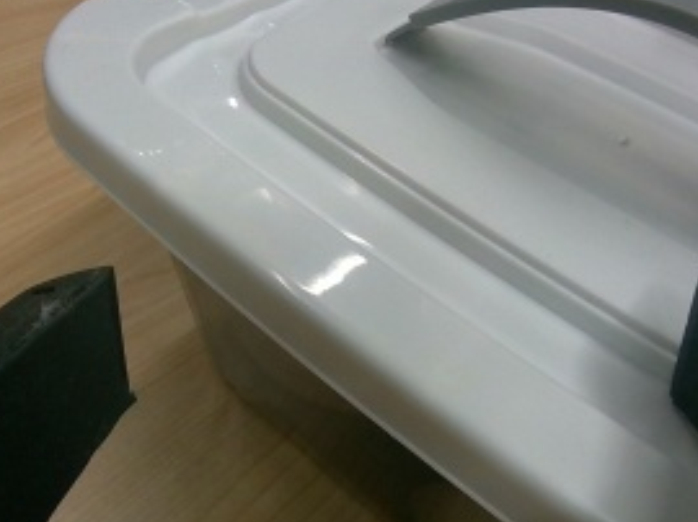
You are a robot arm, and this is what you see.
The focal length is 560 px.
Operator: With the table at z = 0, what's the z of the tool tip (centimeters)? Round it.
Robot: 11
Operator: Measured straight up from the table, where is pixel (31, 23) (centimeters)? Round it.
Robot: 0
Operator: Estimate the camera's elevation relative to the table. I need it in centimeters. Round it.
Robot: 21
